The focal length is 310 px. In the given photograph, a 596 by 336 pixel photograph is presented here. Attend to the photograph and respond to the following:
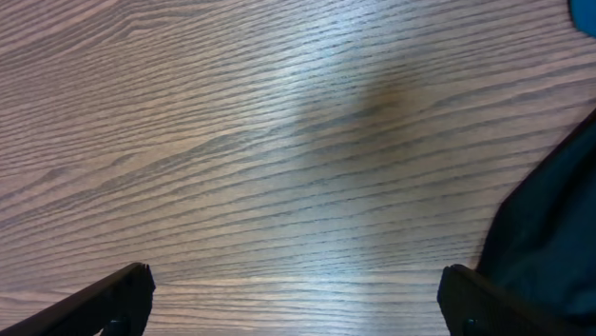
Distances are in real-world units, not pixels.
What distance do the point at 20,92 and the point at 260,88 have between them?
200mm

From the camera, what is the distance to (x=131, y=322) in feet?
0.27

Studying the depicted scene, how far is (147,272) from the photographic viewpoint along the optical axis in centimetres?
9.4

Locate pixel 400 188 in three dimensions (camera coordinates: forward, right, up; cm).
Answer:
(20.6, 6.9, -1.4)

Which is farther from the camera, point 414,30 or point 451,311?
point 414,30

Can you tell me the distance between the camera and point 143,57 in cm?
21.2

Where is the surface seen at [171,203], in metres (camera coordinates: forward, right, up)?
(0.246, -0.102, -0.028)

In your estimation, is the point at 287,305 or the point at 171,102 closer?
the point at 171,102

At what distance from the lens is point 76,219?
27.3cm

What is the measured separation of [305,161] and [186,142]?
89 millimetres

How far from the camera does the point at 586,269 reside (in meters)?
0.19

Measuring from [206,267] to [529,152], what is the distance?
0.25 metres

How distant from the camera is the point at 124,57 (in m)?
0.21

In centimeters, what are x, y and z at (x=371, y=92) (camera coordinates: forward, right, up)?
(19.1, 4.5, 4.6)

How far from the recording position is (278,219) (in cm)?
23.2

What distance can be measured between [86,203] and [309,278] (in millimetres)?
201

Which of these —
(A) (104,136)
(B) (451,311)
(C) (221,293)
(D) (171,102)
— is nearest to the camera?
(B) (451,311)

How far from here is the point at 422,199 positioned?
0.21m

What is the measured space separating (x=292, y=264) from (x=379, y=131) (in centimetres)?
12.2

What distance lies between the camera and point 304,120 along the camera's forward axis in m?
0.20

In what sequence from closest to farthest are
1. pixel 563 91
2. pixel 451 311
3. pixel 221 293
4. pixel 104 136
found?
pixel 451 311
pixel 563 91
pixel 104 136
pixel 221 293

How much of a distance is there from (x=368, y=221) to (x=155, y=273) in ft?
0.64

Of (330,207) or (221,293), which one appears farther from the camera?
(221,293)
